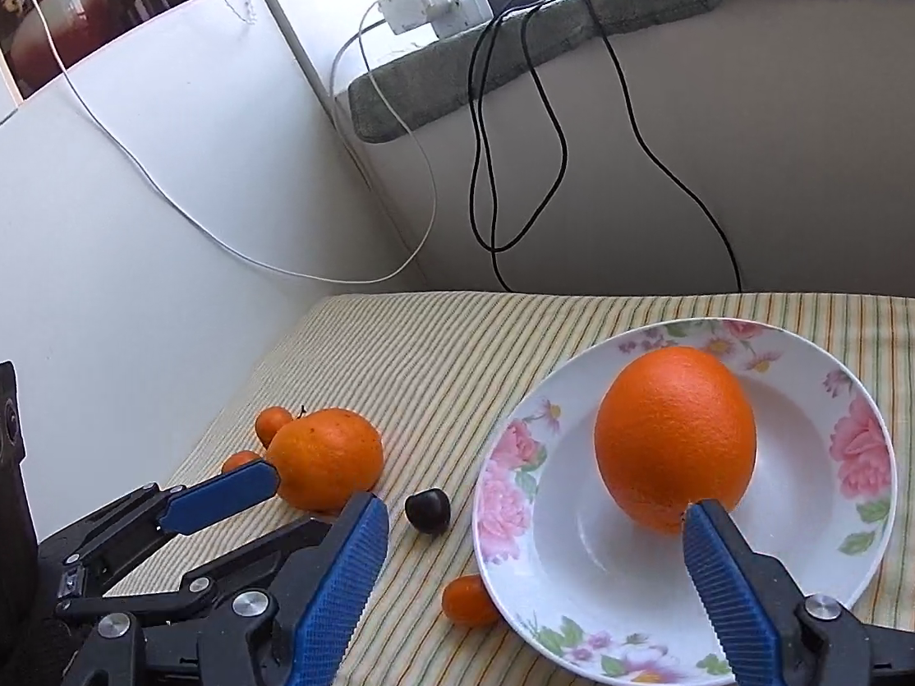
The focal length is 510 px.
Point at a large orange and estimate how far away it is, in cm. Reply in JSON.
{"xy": [676, 440], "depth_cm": 17.0}
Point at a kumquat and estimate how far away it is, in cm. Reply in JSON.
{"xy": [467, 599], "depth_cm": 20.3}
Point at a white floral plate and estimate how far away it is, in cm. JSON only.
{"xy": [868, 480], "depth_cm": 16.1}
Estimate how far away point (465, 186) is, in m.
0.516
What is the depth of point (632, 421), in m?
0.181
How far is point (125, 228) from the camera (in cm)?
35.6
